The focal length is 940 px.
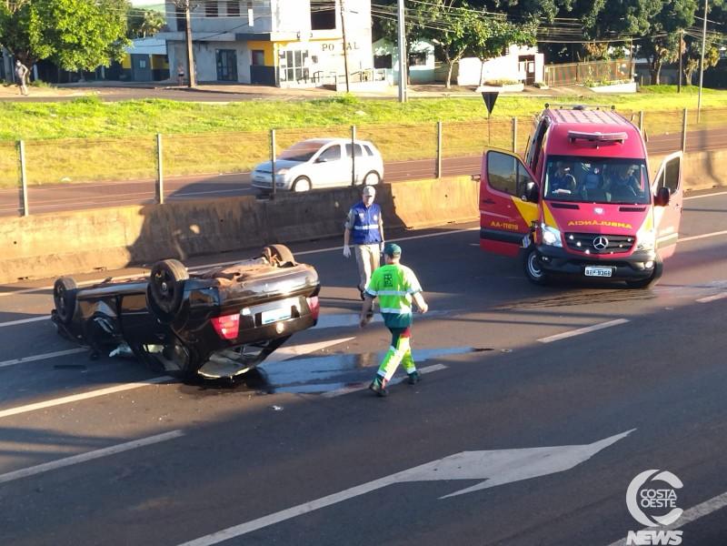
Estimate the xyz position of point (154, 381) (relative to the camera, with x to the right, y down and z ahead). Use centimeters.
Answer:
(-222, 115, 995)

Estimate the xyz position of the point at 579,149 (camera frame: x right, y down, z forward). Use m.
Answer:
(3.44, -1.96, 14.96)

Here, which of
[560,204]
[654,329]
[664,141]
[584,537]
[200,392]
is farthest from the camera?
[664,141]

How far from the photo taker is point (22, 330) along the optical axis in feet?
38.8

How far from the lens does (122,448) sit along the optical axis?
26.5ft

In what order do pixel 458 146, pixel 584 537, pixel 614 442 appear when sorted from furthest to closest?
pixel 458 146 → pixel 614 442 → pixel 584 537

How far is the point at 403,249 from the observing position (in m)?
17.4

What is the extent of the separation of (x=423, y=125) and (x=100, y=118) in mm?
20033

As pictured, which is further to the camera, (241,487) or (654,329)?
(654,329)

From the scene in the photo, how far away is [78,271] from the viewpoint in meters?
15.3

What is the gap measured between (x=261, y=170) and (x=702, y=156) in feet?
41.2

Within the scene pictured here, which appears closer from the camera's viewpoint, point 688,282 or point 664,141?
point 688,282

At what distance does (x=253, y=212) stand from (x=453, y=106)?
3696cm

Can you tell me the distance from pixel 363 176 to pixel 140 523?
20.2 meters

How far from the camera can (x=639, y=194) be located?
47.6 feet

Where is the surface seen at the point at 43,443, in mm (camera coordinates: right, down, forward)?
(-2798, 1488, 8195)

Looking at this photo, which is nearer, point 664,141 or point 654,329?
point 654,329

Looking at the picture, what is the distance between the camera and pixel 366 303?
10.7 metres

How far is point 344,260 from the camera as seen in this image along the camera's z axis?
16406mm

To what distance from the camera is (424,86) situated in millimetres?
72750

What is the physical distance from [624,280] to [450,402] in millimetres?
5834

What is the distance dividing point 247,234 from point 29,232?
4080mm

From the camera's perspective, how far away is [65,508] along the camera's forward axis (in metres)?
6.85
